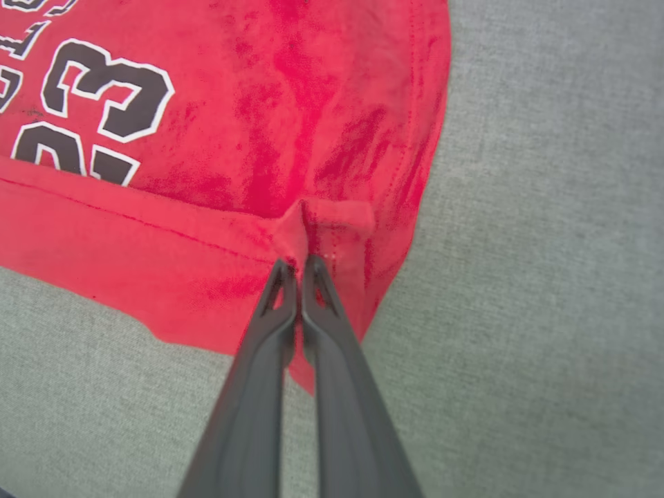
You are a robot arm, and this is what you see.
Of pixel [6, 79] and pixel [523, 461], the one nearer the lens is pixel [523, 461].
The image puts pixel [640, 459] at a depth of 13.5 centimeters.
The Euclidean distance from pixel [501, 384] to pixel [563, 309] measures 3.8 centimeters.
Pixel [642, 99] appears at a camera distance of 15.0 centimeters.
The distance separating pixel [6, 79] and pixel [661, 113] is roughly 32.9 centimeters.
The range from the camera to pixel [501, 384] is 14.0 centimeters.
Pixel [523, 461] and pixel [640, 459] are 4.4 centimeters apart.
